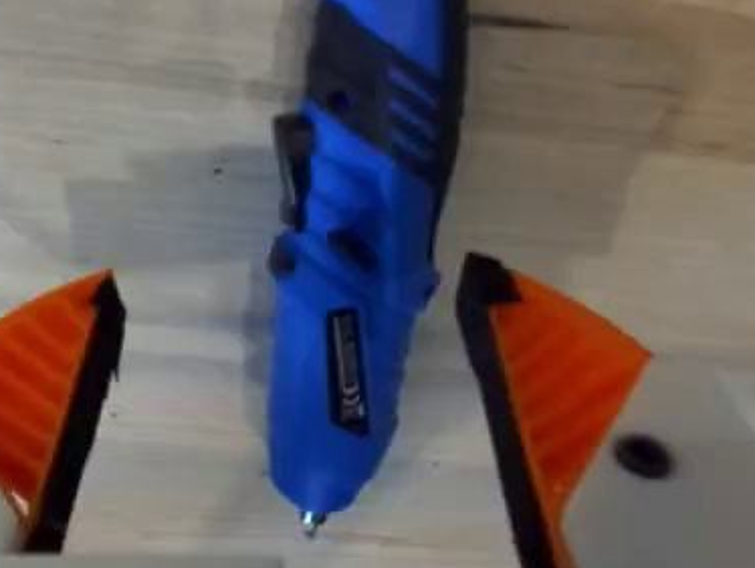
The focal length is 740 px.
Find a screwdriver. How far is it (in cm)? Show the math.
Location: (362, 215)
Edges: (284, 223), (435, 237)
Size in the image = sqrt((435 - 284)^2 + (237 - 223)^2) = 152 px
Physical size ≈ 4.6 cm
Distance = focal length * physical size / size in the image = 740 * 4.6 / 152 = 22.4 cm
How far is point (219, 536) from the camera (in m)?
0.33
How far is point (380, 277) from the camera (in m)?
0.22
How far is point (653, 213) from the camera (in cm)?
26.5
